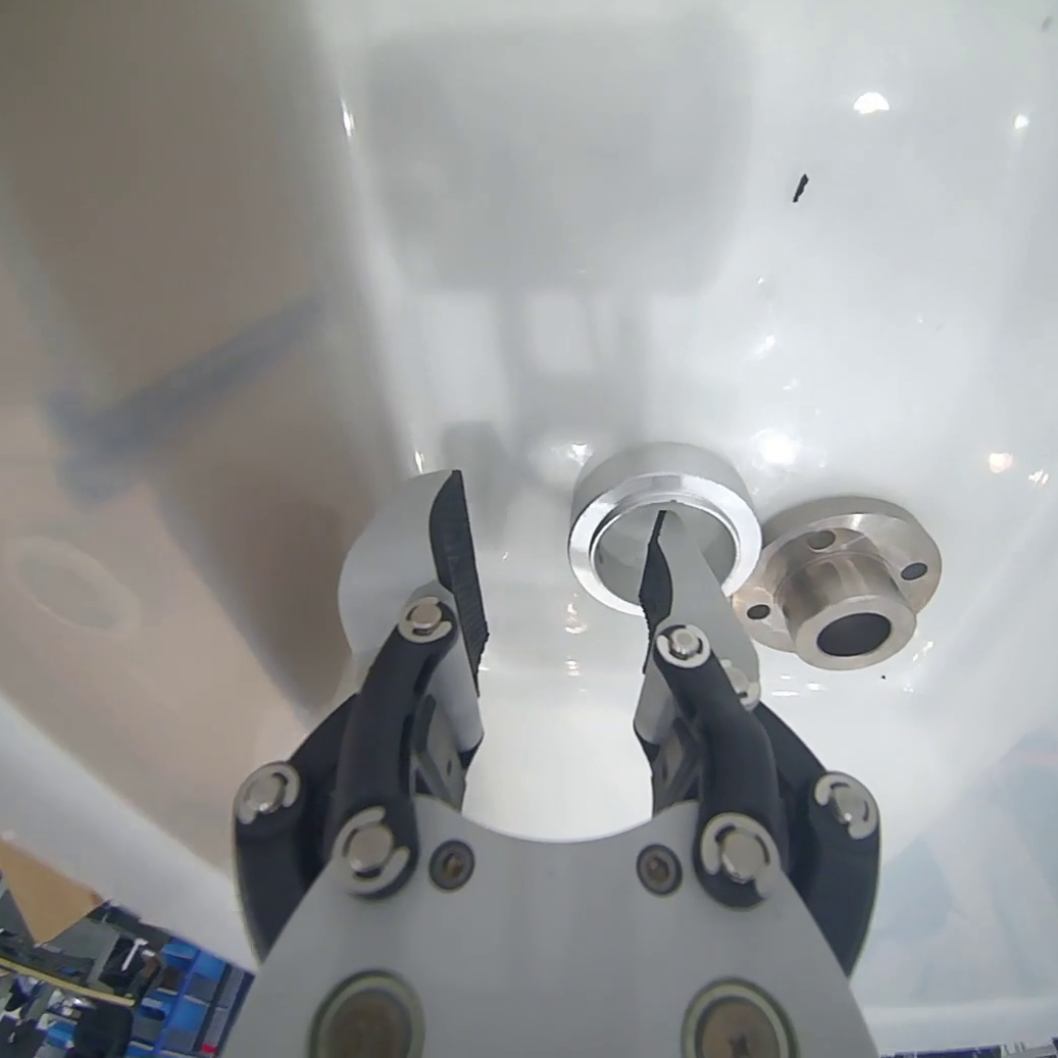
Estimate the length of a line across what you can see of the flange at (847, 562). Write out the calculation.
Physical size ≈ 4.7 cm
Edge pixels: (804, 661), (876, 499)
Size in pixels = √((876 - 804)² + (661 - 499)²) = 177 px
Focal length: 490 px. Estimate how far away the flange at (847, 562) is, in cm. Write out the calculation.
Depth = focal length × physical size / size in pixels = 490 × 4.7 / 177 = 13.0 cm
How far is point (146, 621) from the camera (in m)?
0.06
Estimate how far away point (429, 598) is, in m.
0.09
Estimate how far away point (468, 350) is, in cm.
11.0
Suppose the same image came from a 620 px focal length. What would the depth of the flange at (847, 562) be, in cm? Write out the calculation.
Depth = focal length × physical size / size in pixels = 620 × 4.7 / 177 = 16.5 cm
